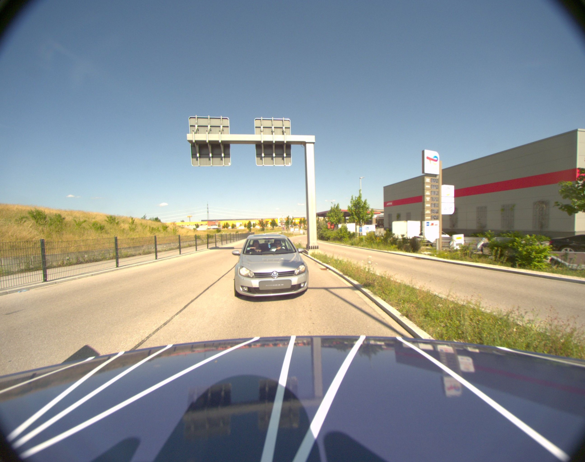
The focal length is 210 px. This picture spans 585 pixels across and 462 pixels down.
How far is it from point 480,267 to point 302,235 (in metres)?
41.9

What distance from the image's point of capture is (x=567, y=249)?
12091mm

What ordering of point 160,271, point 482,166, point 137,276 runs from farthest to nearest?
point 482,166
point 160,271
point 137,276

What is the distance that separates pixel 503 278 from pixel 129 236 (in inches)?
1218

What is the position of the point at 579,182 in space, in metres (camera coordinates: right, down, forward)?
(10.42, -1.84, 7.49)

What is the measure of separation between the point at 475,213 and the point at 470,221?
1.16 m

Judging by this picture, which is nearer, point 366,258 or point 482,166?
point 366,258

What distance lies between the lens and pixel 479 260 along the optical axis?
33.4 ft

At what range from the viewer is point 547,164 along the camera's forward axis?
17920mm

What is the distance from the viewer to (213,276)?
26.0 feet

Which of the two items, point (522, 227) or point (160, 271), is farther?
point (522, 227)

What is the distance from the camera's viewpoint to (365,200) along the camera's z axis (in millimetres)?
20379

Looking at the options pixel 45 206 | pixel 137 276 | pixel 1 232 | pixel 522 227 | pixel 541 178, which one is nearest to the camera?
pixel 137 276

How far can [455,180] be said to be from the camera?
26.3 m

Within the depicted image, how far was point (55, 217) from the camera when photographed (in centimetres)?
2150

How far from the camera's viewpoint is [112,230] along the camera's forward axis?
23258 millimetres

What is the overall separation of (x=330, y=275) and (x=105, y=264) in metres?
13.1

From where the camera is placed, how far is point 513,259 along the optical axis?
30.7ft

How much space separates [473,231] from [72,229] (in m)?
40.4

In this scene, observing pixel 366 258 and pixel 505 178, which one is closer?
pixel 366 258

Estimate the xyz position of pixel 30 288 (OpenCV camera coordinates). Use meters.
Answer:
(-8.37, 1.76, 6.52)

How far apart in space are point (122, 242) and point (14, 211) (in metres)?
8.00

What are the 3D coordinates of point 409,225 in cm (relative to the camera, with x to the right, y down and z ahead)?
(1178, -83, 2083)
